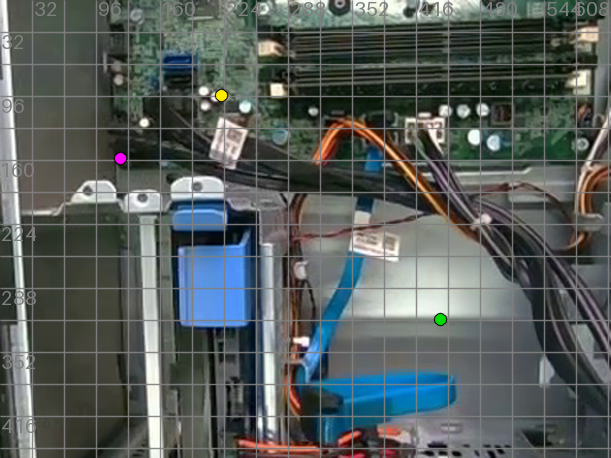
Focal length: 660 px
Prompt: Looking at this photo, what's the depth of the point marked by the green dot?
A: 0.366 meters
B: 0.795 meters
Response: A

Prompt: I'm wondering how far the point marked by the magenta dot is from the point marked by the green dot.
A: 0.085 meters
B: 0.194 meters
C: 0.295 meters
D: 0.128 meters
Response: B

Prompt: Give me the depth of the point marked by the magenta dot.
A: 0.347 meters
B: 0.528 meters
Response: A

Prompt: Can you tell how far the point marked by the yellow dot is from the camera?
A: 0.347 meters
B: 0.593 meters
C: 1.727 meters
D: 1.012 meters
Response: A

